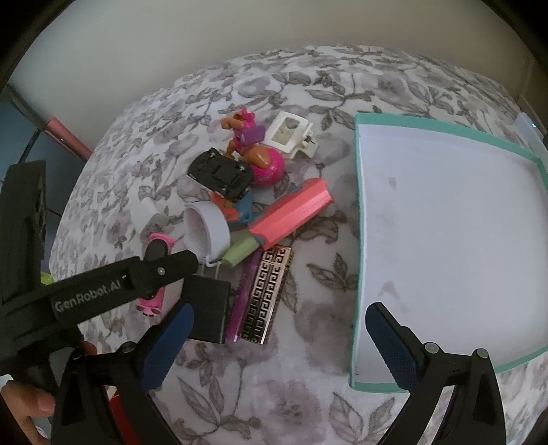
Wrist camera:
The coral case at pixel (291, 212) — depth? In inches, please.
The coral case at pixel (291, 212) has a depth from the camera of 6.1 inches.

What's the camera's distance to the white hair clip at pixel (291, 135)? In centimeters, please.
The camera is separated from the white hair clip at pixel (291, 135) by 19.5 centimeters.

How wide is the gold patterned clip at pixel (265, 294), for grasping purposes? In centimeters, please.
The breadth of the gold patterned clip at pixel (265, 294) is about 2.2 centimeters.

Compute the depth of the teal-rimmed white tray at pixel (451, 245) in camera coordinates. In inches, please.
The camera sees the teal-rimmed white tray at pixel (451, 245) at a depth of 5.3 inches.

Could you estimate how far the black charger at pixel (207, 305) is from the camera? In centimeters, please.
The camera is separated from the black charger at pixel (207, 305) by 14.8 centimeters.

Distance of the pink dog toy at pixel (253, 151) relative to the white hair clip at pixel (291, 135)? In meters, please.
The straight-line distance between the white hair clip at pixel (291, 135) and the pink dog toy at pixel (253, 151) is 0.052 meters.

